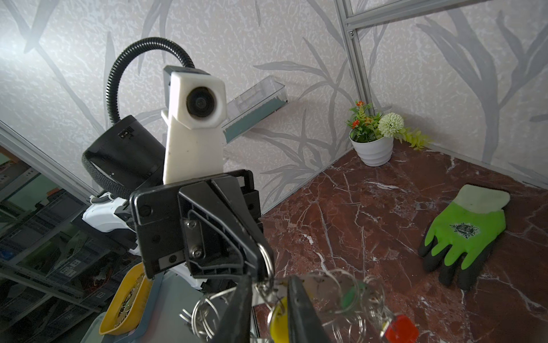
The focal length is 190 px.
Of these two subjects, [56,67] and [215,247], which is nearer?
[215,247]

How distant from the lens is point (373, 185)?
626 millimetres

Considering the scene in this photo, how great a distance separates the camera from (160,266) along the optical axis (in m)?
0.148

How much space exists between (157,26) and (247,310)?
2.296 ft

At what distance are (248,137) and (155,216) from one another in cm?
63.1

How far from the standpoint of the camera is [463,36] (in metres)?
0.414

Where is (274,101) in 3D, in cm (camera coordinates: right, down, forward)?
(2.6, -21.2, 61.5)

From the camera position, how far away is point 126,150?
0.186 meters

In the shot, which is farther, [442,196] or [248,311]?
[442,196]

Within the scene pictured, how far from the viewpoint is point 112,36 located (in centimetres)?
52.0

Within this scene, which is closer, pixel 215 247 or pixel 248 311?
pixel 248 311

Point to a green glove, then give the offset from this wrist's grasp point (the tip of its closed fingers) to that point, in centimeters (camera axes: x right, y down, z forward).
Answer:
(465, 231), offset (42.6, 6.7, 31.7)

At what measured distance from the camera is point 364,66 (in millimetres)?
713

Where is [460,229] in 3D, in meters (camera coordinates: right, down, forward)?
(0.422, 0.116, 0.420)

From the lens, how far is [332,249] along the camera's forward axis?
0.553 m

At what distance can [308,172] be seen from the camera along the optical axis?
89.0 centimetres

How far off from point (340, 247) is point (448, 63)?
50.9 centimetres

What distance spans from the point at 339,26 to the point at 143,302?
1.172m
